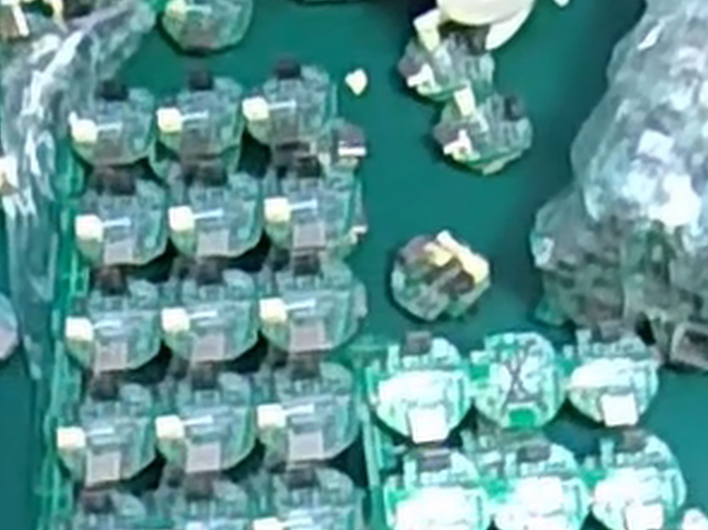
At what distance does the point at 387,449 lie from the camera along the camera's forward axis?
0.35 m

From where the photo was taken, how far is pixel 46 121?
15.99 inches

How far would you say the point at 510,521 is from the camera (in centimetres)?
35.0

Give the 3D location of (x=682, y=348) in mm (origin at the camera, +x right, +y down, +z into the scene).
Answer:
(79, 20, 371)

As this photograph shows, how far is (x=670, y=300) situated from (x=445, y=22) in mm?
105

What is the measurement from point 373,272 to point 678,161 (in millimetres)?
84

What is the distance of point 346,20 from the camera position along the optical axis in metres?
0.44

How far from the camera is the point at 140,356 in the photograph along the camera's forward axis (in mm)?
365

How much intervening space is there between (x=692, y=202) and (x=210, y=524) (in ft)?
0.43

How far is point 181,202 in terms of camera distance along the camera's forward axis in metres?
0.38

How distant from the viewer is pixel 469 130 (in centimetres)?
41.1

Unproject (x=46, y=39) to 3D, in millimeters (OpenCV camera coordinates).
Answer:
(-80, -59, 410)

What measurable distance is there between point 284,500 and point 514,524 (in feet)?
0.17

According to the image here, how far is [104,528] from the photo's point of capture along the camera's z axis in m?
0.35

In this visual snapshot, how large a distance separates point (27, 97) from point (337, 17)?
3.53 inches

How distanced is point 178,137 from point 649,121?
12.1 centimetres

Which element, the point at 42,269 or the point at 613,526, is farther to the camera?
the point at 42,269

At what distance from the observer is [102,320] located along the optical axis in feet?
1.22

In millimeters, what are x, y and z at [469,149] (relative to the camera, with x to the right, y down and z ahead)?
(30, -30, 410)
